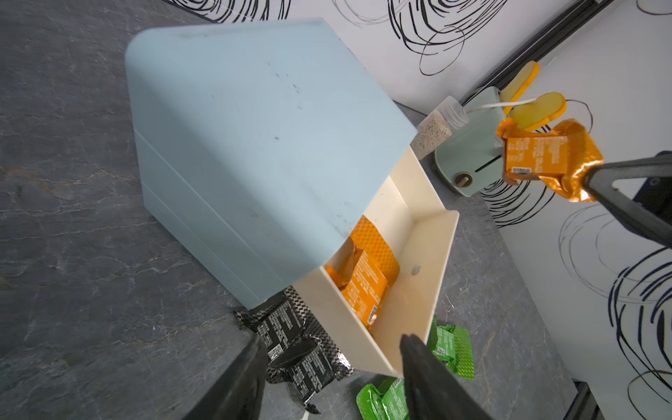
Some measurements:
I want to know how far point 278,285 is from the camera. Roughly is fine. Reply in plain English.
Point 278,285 appears at a camera distance of 160 millimeters.
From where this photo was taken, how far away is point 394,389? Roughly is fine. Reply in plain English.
Measured from the camera, point 394,389 is 268 millimeters away.
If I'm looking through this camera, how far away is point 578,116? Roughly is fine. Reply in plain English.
The range from the camera to point 578,116 is 567 millimeters.
